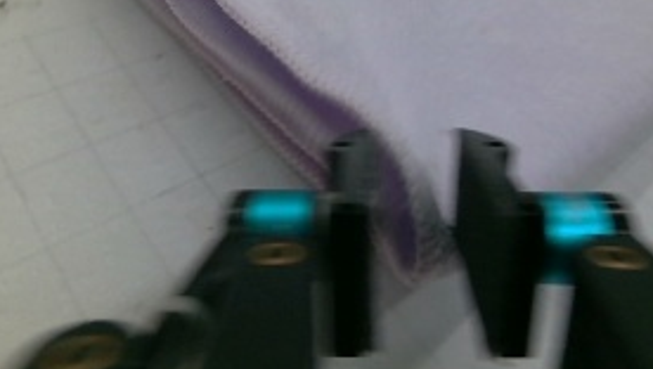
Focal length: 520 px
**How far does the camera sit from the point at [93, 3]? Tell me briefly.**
The distance between the lens and the point at [93, 3] is 6.9 inches.

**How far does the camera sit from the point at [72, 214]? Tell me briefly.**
The distance between the lens and the point at [72, 214] is 5.2 inches.

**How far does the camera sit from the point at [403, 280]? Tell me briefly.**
The distance between the lens and the point at [403, 280] is 4.6 inches.

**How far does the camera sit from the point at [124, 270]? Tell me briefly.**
The distance between the lens and the point at [124, 270] is 5.0 inches.

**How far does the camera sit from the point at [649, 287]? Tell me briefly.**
The distance between the lens and the point at [649, 287] is 2.4 inches.

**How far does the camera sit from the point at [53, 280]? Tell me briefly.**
The distance between the lens and the point at [53, 280] is 4.8 inches.

